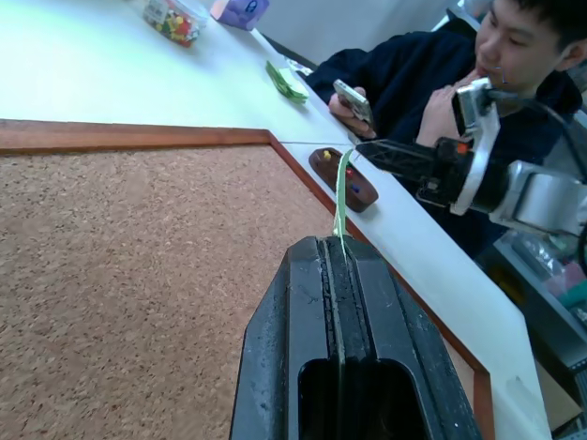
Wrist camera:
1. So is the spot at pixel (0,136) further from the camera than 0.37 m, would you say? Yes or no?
No
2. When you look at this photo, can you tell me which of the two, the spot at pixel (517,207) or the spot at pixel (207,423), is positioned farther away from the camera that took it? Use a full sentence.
Comparing the spot at pixel (207,423) and the spot at pixel (517,207), the more distant object is the spot at pixel (517,207).
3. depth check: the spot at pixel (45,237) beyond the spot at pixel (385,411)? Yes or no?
Yes
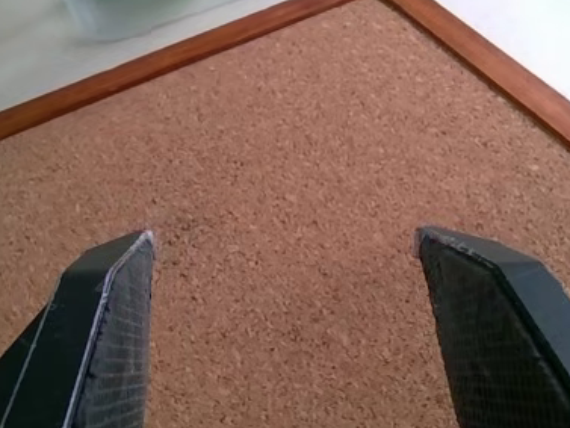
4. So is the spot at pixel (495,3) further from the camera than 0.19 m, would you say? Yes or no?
Yes
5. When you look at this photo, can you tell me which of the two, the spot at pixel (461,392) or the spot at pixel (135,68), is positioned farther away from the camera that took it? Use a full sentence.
Comparing the spot at pixel (135,68) and the spot at pixel (461,392), the more distant object is the spot at pixel (135,68).
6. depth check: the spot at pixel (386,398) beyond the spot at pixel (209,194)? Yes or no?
No
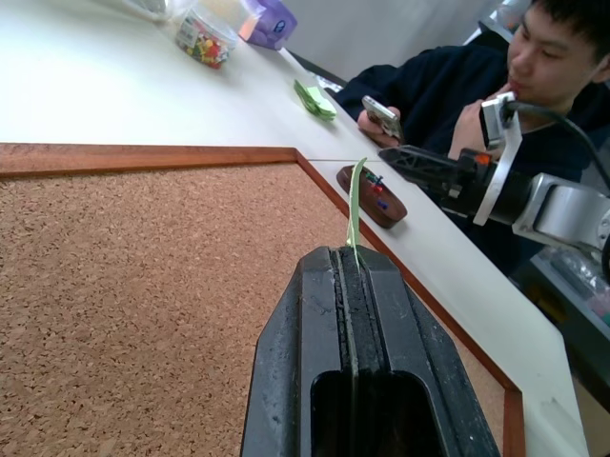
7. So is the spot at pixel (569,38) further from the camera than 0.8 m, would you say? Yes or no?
No
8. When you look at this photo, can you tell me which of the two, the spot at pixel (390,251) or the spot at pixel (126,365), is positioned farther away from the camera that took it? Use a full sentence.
Comparing the spot at pixel (126,365) and the spot at pixel (390,251), the more distant object is the spot at pixel (390,251).
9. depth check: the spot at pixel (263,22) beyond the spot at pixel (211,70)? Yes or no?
Yes
